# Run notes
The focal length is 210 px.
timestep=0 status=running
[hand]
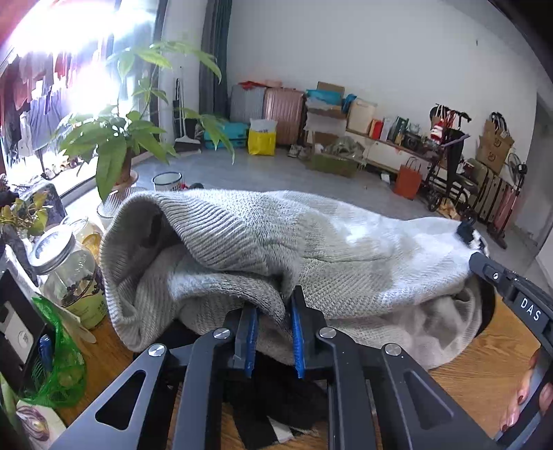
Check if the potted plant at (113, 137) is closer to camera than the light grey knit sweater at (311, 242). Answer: No.
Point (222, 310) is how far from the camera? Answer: Roughly 117 millimetres.
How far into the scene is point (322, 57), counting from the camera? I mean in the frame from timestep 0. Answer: Roughly 1858 millimetres from the viewpoint.
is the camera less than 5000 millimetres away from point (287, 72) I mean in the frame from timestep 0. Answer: Yes.
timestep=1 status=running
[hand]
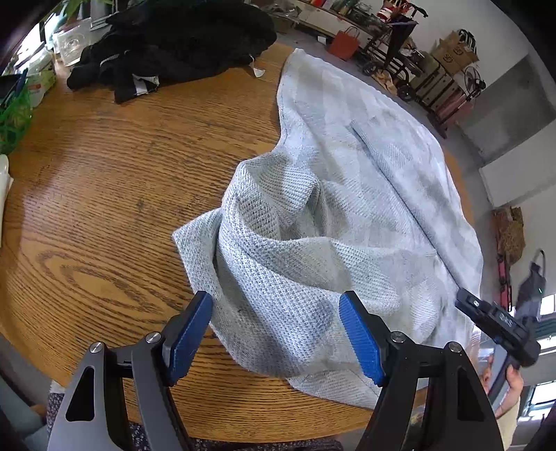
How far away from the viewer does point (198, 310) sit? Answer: Looks like 93 millimetres.
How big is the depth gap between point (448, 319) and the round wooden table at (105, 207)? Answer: Approximately 72 millimetres.
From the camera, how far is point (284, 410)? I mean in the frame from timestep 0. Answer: Roughly 133 millimetres.
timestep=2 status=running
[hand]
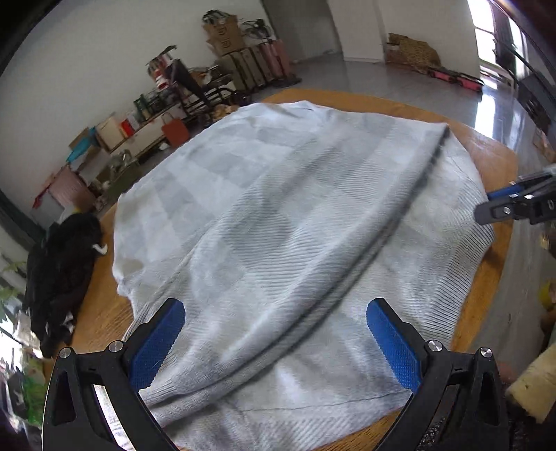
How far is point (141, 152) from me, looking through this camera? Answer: Its depth is about 1918 millimetres.
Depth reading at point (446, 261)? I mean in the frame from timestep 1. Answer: It's 261 millimetres away.
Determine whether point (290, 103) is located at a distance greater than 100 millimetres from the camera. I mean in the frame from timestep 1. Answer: Yes.
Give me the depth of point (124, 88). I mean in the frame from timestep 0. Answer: Roughly 1433 millimetres from the viewpoint.
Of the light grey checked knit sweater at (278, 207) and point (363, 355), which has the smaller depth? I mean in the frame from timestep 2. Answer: Point (363, 355) sits closer.
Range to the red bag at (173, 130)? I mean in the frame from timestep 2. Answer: The red bag at (173, 130) sits about 1729 millimetres away.
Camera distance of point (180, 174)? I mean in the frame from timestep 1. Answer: It's roughly 190 millimetres from the lens.
